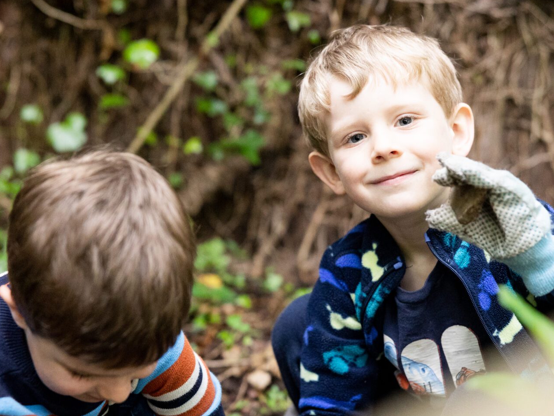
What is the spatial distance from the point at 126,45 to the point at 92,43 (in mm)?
158

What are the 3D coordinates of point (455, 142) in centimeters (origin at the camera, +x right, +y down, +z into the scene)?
(40, -15, 157)

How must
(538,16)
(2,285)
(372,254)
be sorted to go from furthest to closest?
(538,16) > (372,254) > (2,285)

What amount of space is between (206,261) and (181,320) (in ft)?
5.82

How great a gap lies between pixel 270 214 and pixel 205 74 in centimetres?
64

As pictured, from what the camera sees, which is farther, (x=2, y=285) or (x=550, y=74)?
(x=550, y=74)

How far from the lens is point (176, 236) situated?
43.8 inches

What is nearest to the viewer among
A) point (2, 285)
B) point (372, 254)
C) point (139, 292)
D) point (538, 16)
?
point (139, 292)

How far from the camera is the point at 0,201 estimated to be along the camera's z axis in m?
3.02

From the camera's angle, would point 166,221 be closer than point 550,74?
Yes

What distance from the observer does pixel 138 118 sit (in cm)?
304

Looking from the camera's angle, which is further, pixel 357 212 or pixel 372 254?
pixel 357 212

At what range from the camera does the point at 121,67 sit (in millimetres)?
2976

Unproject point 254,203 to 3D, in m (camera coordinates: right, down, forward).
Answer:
(-0.10, -0.02, 3.07)

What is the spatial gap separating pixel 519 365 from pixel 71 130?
6.93 ft

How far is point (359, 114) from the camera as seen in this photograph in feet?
4.83

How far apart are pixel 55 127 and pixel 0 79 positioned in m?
0.41

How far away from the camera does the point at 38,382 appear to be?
121cm

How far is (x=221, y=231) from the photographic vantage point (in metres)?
3.13

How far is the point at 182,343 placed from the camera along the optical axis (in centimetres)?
141

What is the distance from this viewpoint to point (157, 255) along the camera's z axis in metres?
1.07

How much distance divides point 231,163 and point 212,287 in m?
0.61

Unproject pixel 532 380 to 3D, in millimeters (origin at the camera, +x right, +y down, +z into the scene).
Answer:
(493, 333, 1344)
